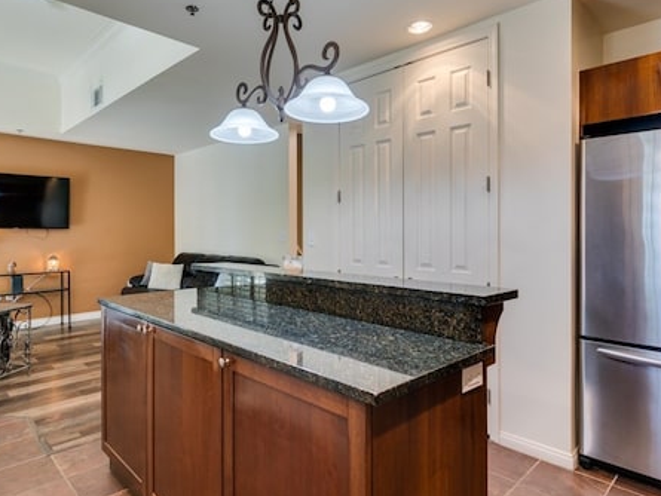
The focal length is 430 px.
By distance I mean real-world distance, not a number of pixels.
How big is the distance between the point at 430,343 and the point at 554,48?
6.29 ft

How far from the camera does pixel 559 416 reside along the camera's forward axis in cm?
247

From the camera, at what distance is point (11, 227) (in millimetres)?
5350

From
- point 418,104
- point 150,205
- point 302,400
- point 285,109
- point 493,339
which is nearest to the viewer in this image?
point 302,400

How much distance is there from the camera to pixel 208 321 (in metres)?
1.74

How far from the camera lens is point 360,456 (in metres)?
1.06

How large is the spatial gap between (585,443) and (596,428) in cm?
11

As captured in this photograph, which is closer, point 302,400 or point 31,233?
point 302,400

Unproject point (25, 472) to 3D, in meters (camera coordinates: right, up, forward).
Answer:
(-1.66, -1.22, 2.33)

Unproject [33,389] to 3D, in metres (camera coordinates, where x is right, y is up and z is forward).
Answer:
(-2.47, -1.17, 3.52)

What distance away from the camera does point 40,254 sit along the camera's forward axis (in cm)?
568

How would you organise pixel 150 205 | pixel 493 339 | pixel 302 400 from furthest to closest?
pixel 150 205 > pixel 493 339 > pixel 302 400

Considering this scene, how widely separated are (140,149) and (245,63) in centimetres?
401

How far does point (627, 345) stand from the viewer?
2.30 meters

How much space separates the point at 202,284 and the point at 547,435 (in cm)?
243

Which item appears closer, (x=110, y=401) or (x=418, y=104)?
(x=110, y=401)

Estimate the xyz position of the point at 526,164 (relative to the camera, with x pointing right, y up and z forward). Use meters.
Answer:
(1.13, 0.49, 2.49)

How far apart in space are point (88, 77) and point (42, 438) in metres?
3.68

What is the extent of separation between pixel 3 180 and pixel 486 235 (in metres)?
5.78

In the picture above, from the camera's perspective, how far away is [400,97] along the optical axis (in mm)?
3020

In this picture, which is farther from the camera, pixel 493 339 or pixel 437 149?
pixel 437 149

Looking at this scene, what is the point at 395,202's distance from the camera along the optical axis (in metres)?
3.08

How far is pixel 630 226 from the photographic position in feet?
7.42
